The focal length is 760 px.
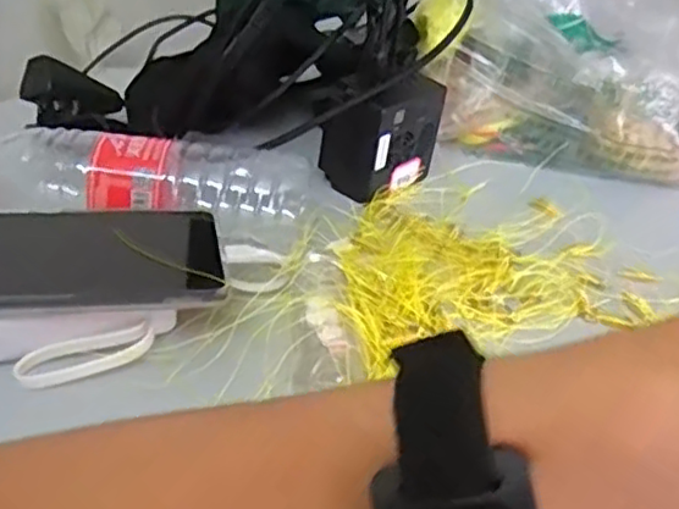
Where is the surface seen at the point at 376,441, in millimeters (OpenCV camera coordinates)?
(9, 43, 176)

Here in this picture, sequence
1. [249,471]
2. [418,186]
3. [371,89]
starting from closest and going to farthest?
[249,471] → [371,89] → [418,186]

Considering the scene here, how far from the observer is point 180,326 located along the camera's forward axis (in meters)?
0.404

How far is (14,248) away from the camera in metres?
0.355

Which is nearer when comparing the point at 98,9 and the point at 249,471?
the point at 249,471

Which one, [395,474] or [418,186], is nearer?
[395,474]

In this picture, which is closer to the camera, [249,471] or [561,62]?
[249,471]

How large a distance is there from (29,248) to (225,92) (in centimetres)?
20.4

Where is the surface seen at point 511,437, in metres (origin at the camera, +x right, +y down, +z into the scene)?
(0.037, 0.039, 0.165)

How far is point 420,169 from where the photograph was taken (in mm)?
550

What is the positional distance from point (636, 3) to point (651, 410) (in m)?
0.530

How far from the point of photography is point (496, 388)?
0.170 meters

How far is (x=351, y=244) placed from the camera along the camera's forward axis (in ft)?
1.547

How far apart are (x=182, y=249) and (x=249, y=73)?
0.148 m

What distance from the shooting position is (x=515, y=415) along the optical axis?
165mm

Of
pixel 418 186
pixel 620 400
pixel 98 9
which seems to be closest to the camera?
pixel 620 400

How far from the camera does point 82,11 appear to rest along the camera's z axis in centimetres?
121.0

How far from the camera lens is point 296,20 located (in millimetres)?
532

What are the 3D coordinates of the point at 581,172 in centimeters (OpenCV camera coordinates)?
(18.4, -6.2, 58.1)

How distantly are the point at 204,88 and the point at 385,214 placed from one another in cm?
14.3

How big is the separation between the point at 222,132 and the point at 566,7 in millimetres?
261

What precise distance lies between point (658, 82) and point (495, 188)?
13.3 cm

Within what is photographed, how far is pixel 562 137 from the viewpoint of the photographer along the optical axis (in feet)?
1.902
